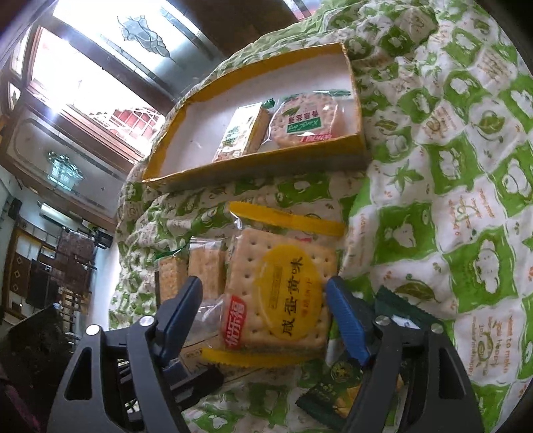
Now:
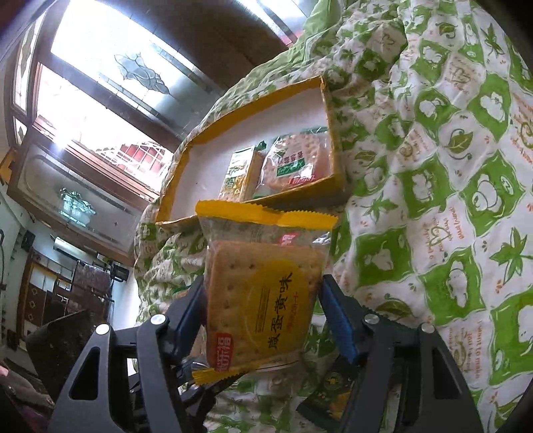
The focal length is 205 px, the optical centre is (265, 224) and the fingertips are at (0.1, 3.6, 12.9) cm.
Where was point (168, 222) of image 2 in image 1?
[156, 179]
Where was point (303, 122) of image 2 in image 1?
[318, 85]
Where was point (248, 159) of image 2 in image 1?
[253, 115]
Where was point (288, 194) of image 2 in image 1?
[300, 151]
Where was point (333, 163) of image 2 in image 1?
[358, 120]
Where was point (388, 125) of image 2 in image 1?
[412, 99]
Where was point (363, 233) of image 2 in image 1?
[387, 204]
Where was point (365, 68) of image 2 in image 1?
[390, 43]
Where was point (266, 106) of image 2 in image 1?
[278, 66]
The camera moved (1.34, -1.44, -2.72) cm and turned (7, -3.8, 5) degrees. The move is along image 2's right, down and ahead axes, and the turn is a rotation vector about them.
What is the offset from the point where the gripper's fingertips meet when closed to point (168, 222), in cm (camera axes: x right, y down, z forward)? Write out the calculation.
Same point in image 1: (156, 179)
Lens distortion: too large to triangulate
Depth ≈ 26.8 cm
Right of the camera ≈ -13.7 cm
Down from the camera ≈ -0.2 cm
Offset = (right, down, depth) - fingertips = (-13.7, -0.2, 26.8) - (0.1, 3.6, 12.9) = (-13.8, -3.8, 13.9) cm
Would closing now pinch that exact spot? no
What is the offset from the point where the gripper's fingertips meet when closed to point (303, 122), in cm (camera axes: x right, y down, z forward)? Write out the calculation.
Same point in image 1: (318, 85)
Lens distortion: too large to triangulate
Depth ≈ 24.0 cm
Right of the camera ≈ 5.0 cm
Down from the camera ≈ -13.2 cm
Offset = (right, down, depth) - fingertips = (5.0, -13.2, 24.0) - (0.1, 3.6, 12.9) = (4.9, -16.8, 11.1) cm
Would closing now pinch that exact spot? no
